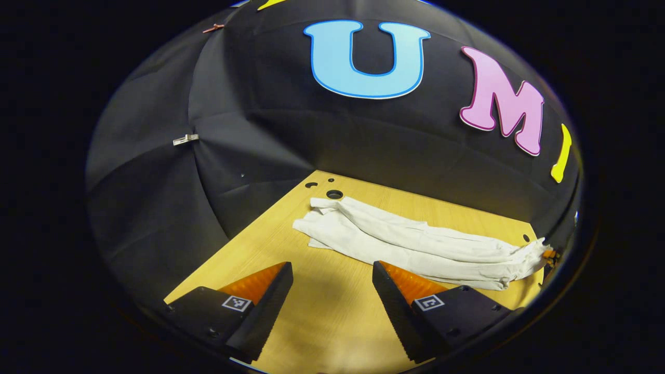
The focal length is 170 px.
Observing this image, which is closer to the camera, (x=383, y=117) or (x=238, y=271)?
(x=238, y=271)

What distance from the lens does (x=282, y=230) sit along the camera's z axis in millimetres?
385

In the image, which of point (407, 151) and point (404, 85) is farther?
point (407, 151)

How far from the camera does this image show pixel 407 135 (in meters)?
0.40

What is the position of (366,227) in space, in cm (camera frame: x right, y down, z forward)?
(7.9, 9.6, 36.7)

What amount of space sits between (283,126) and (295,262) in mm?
487

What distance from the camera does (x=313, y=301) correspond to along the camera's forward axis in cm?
22.9

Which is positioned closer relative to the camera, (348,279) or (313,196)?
(348,279)

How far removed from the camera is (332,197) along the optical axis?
53.2 cm

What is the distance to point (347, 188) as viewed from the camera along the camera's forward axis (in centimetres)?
58.2

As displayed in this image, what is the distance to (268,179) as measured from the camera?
66.9cm

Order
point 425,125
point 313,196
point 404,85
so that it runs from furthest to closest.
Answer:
point 313,196, point 425,125, point 404,85

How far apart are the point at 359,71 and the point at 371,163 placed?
326 mm

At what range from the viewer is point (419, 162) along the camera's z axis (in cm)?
44.5

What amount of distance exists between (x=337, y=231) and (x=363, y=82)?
418 millimetres

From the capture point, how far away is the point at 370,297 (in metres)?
0.24

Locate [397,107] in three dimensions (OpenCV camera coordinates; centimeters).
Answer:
(16.4, -23.8, 34.8)

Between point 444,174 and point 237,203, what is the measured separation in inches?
31.46

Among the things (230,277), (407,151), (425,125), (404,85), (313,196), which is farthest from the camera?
(313,196)

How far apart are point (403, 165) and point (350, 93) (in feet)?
0.95

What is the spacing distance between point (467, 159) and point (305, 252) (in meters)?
0.52

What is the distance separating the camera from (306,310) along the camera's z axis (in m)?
0.21

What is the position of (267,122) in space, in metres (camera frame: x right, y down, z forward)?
(-0.236, -0.282, 0.529)
